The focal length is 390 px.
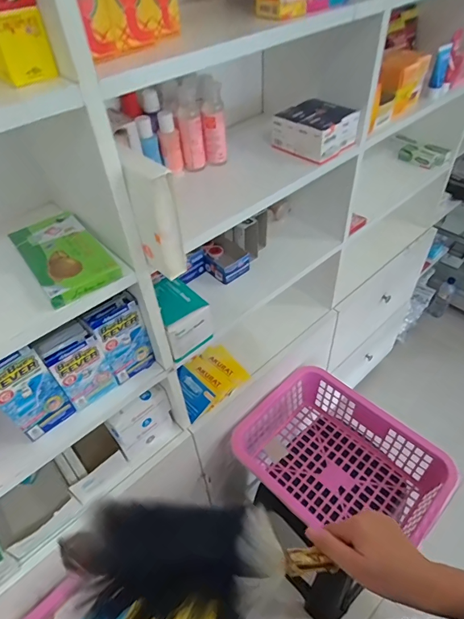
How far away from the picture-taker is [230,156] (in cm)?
78.6

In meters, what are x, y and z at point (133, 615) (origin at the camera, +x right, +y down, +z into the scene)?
(-0.087, 0.269, 0.347)

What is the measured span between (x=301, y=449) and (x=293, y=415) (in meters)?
0.095

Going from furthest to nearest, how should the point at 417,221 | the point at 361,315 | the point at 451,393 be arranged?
1. the point at 451,393
2. the point at 361,315
3. the point at 417,221

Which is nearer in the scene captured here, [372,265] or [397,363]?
[372,265]

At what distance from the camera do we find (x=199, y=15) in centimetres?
70.4

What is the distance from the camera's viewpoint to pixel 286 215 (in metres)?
0.928

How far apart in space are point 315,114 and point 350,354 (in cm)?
121.2

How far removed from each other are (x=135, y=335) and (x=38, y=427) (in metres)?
0.193

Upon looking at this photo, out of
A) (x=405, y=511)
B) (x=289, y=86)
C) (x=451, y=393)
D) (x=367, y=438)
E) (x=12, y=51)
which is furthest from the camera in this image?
(x=451, y=393)

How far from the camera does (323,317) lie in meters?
1.066

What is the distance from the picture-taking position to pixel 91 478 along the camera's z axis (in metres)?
0.716

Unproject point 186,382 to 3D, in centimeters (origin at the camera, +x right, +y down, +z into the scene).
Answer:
(-9.9, 16.1, 86.7)

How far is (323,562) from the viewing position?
1.316ft

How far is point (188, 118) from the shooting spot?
2.071 ft

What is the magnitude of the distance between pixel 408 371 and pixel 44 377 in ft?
5.370

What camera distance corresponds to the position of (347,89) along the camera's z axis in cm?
73.3

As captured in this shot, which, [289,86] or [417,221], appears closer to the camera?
[289,86]

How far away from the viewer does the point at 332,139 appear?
2.217 ft

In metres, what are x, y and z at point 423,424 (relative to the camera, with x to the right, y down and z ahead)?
(0.883, 0.531, 1.819)

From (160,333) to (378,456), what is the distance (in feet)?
2.222

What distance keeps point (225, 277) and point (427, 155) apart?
73.2 cm

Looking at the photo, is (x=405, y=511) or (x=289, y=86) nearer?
(x=289, y=86)
